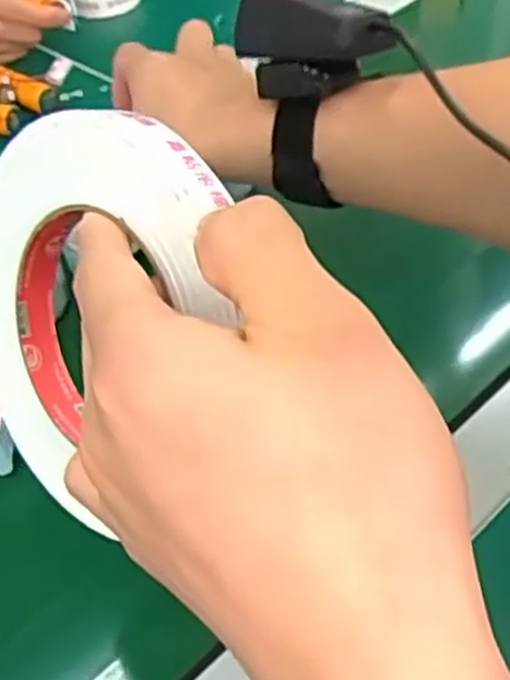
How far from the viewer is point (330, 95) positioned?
0.38 metres

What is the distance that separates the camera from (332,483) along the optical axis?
0.16m

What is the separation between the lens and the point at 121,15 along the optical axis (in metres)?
0.76

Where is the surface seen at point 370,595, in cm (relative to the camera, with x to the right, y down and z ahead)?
(2.2, 4.8, 16.0)

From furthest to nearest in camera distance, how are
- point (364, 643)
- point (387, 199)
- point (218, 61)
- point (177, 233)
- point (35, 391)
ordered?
point (218, 61) → point (387, 199) → point (35, 391) → point (177, 233) → point (364, 643)

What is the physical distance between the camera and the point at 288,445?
165mm

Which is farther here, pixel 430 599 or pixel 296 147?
pixel 296 147

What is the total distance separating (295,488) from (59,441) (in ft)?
0.45

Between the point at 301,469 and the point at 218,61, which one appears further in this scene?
the point at 218,61

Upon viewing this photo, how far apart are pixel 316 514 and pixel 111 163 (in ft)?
0.40

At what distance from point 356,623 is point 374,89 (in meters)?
0.27

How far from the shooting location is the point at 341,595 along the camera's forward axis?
0.16 m

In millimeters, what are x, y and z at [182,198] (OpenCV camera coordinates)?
(-19, -37, 223)

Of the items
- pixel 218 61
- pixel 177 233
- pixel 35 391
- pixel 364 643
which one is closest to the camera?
pixel 364 643

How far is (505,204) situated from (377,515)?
199 millimetres

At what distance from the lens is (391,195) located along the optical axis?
37.2 centimetres

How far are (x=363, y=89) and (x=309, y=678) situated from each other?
0.893 feet

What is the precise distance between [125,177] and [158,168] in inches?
0.50

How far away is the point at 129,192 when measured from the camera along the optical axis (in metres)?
0.23

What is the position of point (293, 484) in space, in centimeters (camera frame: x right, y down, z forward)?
(0.7, 2.8, 16.4)

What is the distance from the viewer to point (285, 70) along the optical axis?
36.9cm

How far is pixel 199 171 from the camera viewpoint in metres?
0.23
